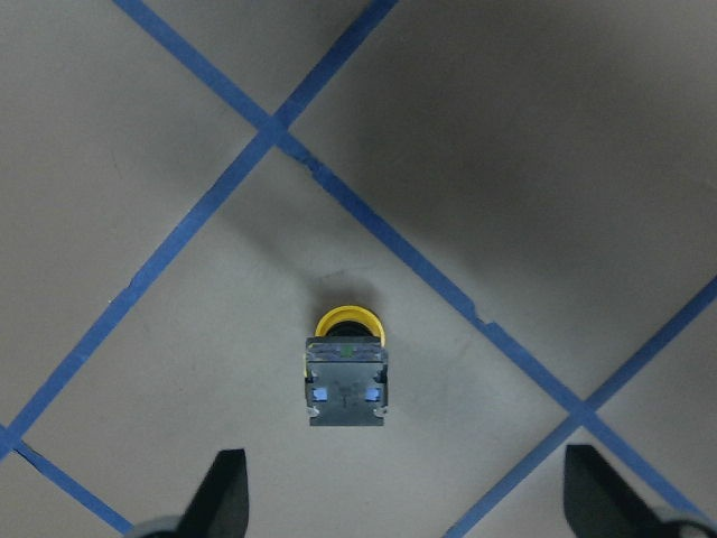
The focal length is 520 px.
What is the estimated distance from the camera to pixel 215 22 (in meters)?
0.26

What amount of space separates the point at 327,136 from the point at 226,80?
0.193ft

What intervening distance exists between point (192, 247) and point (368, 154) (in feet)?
0.36

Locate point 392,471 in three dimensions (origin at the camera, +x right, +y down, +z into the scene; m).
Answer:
(0.019, 0.120, 0.312)

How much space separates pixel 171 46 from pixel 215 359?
0.17 metres

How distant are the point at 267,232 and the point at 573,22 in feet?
0.63

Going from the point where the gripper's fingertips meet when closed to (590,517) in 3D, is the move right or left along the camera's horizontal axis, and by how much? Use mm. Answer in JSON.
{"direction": "right", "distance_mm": 44}

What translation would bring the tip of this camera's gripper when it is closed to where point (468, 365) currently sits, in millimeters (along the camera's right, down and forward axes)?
(49, -3, 138)

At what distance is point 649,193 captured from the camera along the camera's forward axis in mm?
280

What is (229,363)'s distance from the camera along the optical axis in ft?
0.98

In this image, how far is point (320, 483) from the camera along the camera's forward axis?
31.4 centimetres

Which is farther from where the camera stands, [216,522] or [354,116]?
[354,116]

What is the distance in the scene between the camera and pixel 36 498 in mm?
315

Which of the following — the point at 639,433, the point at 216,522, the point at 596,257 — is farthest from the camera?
the point at 639,433

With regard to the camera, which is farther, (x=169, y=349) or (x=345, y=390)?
(x=169, y=349)

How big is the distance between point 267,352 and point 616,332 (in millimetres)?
199

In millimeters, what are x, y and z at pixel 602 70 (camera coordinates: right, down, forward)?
(124, -104, 268)

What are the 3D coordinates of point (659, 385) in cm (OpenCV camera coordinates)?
(17.3, 6.6, 30.1)

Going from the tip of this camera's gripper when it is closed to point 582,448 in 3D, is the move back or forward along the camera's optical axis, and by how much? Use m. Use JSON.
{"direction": "back", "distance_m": 0.022}

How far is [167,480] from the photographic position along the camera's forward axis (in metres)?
0.31

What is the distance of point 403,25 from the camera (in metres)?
0.26

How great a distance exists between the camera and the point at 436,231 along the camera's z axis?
284 millimetres

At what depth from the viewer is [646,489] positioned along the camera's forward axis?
0.31m

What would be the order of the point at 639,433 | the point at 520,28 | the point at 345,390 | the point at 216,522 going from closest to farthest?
1. the point at 216,522
2. the point at 345,390
3. the point at 520,28
4. the point at 639,433

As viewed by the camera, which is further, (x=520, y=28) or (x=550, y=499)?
(x=550, y=499)

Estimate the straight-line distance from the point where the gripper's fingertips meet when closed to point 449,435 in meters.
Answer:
0.16

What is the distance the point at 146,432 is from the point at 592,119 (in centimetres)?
30.5
